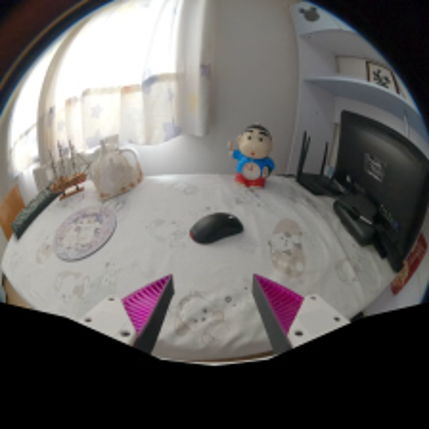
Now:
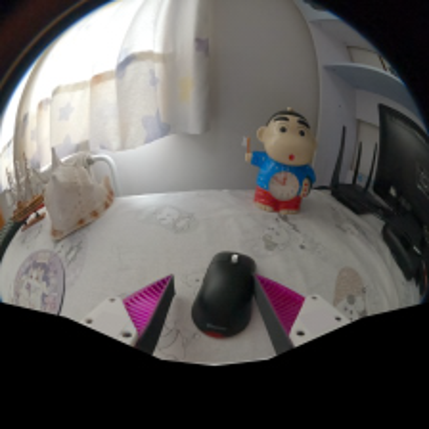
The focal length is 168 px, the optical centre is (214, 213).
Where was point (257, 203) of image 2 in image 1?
[236, 182]
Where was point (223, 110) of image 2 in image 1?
[219, 118]
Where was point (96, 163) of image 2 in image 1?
[124, 153]
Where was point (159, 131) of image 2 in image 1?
[174, 132]
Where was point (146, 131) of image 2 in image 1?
[165, 133]
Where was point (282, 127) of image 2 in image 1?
[249, 136]
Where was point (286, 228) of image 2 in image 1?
[250, 195]
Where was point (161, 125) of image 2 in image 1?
[175, 128]
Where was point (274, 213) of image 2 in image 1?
[246, 187]
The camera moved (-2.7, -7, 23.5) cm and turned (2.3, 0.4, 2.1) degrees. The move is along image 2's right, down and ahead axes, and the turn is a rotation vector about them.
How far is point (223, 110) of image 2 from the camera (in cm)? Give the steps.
Same point in image 1: (219, 118)
Lens distortion: too large to triangulate
Estimated depth: about 52.9 cm
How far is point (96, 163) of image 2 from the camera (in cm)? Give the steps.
Same point in image 1: (124, 153)
Lens distortion: too large to triangulate
Estimated depth: about 51.8 cm
